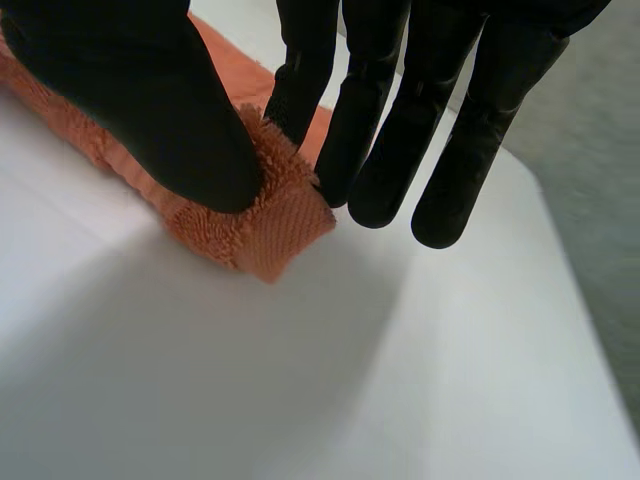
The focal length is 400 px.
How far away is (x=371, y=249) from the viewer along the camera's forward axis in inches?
8.01

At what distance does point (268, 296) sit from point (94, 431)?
0.226ft

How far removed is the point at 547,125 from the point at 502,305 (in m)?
0.43

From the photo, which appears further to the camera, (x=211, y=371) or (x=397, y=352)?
(x=397, y=352)

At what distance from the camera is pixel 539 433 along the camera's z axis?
17.9 cm

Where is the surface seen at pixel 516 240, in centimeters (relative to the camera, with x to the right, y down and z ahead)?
(16.2, 0.3, 31.8)

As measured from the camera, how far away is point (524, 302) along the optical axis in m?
0.25

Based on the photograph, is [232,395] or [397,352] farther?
[397,352]

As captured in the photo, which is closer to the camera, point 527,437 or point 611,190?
point 527,437

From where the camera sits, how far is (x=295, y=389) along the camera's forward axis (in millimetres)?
131

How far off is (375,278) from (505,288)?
0.11 meters

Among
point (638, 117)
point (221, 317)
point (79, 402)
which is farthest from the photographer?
point (638, 117)

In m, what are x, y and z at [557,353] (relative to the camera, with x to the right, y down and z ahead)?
(0.144, 0.070, 0.234)

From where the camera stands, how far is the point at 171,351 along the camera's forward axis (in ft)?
0.39

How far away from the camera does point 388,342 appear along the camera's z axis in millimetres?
168

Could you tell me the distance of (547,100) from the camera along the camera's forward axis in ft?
1.76

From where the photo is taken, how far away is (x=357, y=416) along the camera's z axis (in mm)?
136

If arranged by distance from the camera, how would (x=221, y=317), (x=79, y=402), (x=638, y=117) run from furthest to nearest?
(x=638, y=117), (x=221, y=317), (x=79, y=402)

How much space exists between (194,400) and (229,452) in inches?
0.69

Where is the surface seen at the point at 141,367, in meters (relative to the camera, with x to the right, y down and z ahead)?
(-0.050, 0.037, 0.111)

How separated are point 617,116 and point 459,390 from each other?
0.54 metres

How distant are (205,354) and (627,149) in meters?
0.64

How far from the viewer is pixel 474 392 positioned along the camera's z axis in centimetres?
17.4
